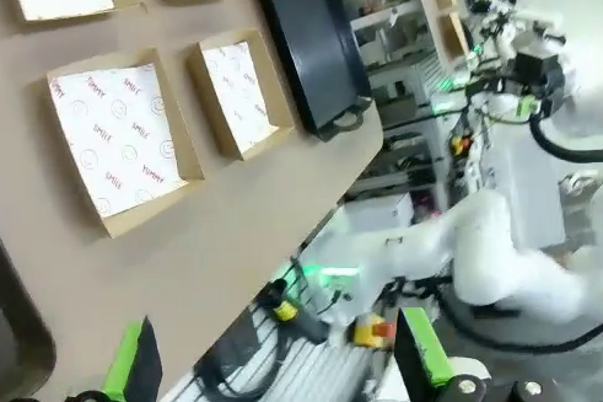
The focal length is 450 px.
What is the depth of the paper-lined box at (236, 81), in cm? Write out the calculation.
Physical size ≈ 15.6 cm
Edge pixels: (219, 36), (263, 149)
Size in pixels = √((263 - 219)² + (149 - 36)²) = 121 px
Depth = focal length × physical size / size in pixels = 450 × 15.6 / 121 = 58.0 cm
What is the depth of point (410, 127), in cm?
238.8
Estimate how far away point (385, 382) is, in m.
1.040
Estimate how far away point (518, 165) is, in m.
2.259
